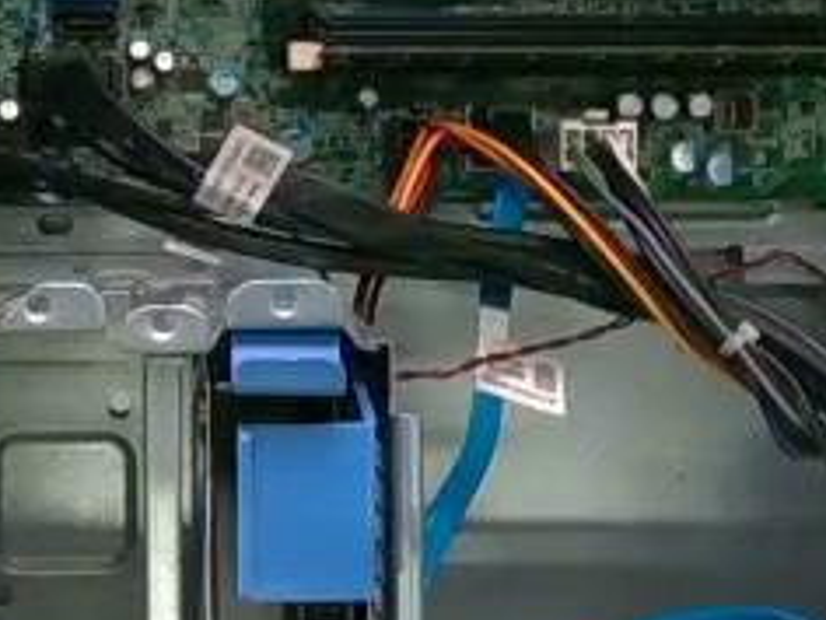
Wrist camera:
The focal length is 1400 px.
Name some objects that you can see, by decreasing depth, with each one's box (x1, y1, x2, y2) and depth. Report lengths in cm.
- blue flat cable: [424, 179, 528, 585], 29.4 cm
- blue plastic drive bracket: [228, 329, 382, 602], 20.6 cm

